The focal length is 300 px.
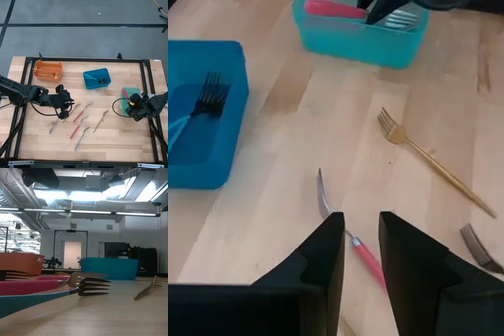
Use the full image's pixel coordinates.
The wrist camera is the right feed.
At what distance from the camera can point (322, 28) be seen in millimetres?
425

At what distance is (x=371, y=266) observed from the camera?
0.973 ft

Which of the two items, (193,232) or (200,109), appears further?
(200,109)

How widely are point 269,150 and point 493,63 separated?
358mm

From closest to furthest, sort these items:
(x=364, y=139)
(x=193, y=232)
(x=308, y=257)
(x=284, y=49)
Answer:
(x=308, y=257)
(x=193, y=232)
(x=364, y=139)
(x=284, y=49)

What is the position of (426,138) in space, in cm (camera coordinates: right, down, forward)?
(11.6, -3.8, 38.9)

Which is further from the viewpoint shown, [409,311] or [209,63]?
[209,63]

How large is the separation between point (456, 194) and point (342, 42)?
0.265 meters

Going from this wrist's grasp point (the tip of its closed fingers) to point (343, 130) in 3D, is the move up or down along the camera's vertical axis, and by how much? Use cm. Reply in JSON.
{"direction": "up", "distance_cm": 6.9}

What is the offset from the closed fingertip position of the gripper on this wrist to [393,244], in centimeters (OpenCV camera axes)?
(0.7, 0.1, -2.4)

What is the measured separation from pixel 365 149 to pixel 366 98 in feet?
0.279

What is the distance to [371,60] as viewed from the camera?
0.452m

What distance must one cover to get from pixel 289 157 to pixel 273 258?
0.405 feet

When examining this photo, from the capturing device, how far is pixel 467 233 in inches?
12.78

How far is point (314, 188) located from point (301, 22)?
239 millimetres

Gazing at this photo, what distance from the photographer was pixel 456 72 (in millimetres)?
448

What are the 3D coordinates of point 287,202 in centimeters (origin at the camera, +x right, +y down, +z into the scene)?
(-5.6, 4.0, 34.3)

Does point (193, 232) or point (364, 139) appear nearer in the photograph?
point (193, 232)

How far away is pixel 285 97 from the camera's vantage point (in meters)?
0.423

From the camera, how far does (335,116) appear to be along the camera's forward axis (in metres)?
0.406

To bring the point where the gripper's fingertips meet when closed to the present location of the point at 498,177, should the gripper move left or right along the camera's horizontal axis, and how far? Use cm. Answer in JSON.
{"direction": "right", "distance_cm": 18.5}

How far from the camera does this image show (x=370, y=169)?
36.5 centimetres

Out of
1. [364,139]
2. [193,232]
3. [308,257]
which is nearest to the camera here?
[308,257]

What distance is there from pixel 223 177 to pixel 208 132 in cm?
8.3

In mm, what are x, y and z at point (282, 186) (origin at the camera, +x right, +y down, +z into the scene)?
(-63, 21, 354)

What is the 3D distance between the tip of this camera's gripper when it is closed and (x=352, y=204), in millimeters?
234

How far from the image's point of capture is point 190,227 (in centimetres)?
32.8
